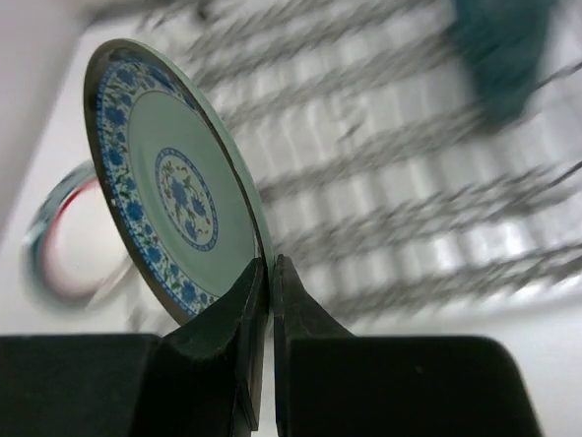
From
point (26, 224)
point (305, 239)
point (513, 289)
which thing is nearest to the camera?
point (513, 289)

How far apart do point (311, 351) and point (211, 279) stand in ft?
0.576

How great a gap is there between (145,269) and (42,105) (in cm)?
59.7

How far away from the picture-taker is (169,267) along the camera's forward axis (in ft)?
0.736

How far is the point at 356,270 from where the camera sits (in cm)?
36.5

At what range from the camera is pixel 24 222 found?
562 mm

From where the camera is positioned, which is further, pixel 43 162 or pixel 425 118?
pixel 43 162

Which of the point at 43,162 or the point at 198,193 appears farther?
the point at 43,162

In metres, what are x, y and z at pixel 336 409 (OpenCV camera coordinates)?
(0.003, 0.015, 0.030)

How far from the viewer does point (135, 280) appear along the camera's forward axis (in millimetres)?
453

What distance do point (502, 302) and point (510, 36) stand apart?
0.214m

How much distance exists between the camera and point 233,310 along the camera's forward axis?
0.093 meters

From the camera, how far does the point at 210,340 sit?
7.5cm

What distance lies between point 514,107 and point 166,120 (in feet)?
0.940

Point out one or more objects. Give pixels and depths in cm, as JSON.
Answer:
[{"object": "sharp small teal patterned plate", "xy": [165, 195], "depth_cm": 20.8}]

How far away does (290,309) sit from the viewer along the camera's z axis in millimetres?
94

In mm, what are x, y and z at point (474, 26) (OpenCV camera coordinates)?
(171, -180, 362)

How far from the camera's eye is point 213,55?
1.762 feet
